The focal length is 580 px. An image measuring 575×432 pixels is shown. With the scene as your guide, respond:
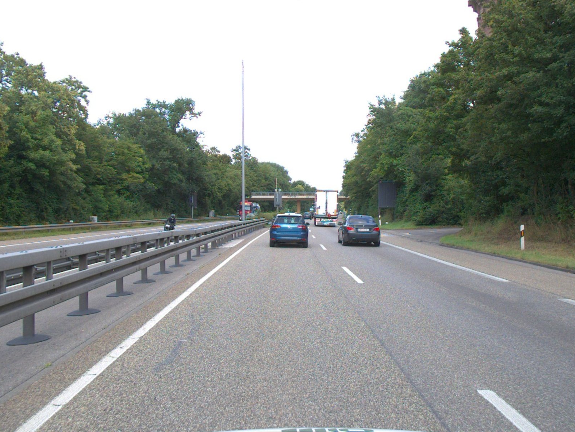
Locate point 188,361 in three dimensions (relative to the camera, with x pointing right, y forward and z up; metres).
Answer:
(-1.04, 6.09, -1.45)

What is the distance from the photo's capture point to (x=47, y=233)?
4160 centimetres

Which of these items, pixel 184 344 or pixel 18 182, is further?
pixel 18 182

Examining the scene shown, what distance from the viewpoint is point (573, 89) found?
21.9 m

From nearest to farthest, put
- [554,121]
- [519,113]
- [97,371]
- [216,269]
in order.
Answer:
[97,371] < [216,269] < [554,121] < [519,113]

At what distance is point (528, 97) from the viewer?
74.9 feet

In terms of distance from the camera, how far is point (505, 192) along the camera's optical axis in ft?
111

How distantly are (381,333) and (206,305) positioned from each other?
3299 millimetres

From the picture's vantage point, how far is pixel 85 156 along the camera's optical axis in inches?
2124

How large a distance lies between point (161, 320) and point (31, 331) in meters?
1.72

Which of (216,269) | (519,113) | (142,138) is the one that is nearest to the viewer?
(216,269)

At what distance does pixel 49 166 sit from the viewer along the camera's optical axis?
4364 centimetres

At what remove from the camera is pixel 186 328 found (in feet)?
25.2

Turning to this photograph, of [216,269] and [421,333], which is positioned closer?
[421,333]

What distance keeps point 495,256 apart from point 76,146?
3930cm

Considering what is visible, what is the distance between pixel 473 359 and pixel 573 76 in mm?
19052

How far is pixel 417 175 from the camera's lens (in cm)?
5246

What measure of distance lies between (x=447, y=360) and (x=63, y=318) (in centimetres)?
577

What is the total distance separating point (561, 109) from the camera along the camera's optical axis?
20758 millimetres

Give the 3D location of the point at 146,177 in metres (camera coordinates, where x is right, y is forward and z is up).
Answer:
(-18.06, 74.38, 4.64)

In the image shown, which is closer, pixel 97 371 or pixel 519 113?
pixel 97 371

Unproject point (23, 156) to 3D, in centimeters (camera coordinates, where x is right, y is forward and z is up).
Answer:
(-1914, 4235, 411)

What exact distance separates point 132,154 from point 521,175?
4536 centimetres
